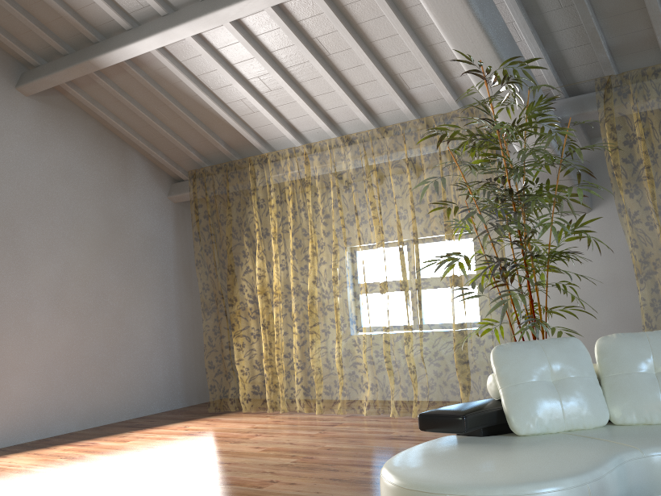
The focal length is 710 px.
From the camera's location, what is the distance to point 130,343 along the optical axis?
7.57m

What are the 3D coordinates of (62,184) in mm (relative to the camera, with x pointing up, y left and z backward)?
(624, 2617, -7097)

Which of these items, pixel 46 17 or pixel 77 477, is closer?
pixel 77 477

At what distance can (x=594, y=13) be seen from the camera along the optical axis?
494 centimetres

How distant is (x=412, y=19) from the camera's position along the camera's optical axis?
17.5ft

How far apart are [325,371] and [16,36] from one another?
1075 centimetres

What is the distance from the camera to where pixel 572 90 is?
5.68 meters

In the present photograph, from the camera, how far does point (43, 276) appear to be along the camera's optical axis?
6827mm

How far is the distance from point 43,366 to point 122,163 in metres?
2.27

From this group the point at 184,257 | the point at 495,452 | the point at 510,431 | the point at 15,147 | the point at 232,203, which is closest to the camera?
the point at 495,452

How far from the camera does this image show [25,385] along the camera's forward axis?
6572 millimetres

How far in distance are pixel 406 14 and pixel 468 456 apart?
3575mm

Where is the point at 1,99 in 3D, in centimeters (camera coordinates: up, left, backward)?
(136, 301, -666)

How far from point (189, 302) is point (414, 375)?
12.5 m

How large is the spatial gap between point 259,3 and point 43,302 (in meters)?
3.54

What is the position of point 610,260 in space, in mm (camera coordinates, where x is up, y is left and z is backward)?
(-104, -2410, -6060)

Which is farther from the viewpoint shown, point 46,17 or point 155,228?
point 155,228

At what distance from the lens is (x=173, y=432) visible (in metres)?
6.39

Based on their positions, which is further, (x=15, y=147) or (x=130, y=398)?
(x=130, y=398)

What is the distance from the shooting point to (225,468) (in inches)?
187

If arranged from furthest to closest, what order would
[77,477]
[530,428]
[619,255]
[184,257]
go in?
[184,257]
[619,255]
[77,477]
[530,428]

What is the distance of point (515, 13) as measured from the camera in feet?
16.4

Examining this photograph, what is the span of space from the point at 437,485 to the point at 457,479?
0.25 feet
